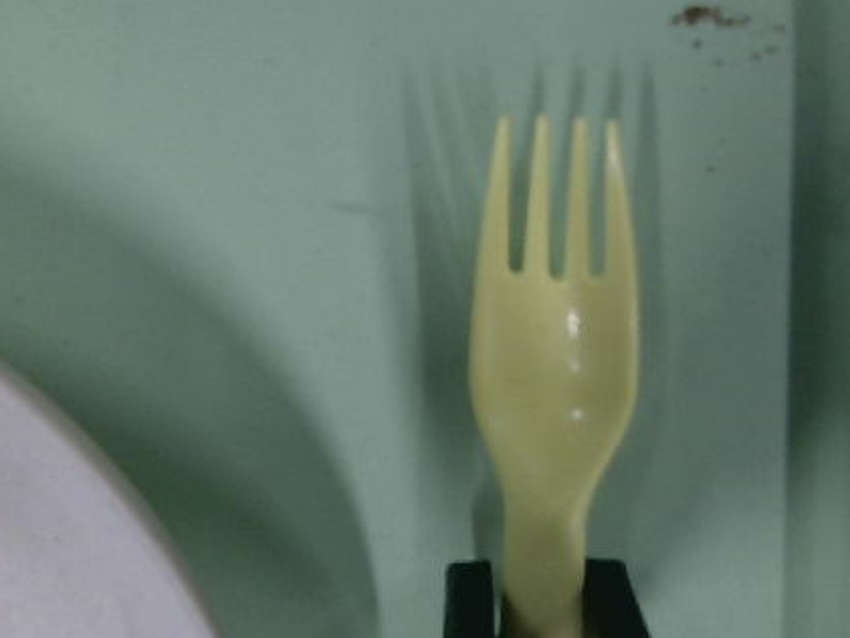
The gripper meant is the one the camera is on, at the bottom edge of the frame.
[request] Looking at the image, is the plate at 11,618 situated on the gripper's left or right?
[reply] Left.
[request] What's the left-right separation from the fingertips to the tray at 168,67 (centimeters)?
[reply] Left 5.8cm.
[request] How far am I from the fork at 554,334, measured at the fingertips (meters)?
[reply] 0.052m.
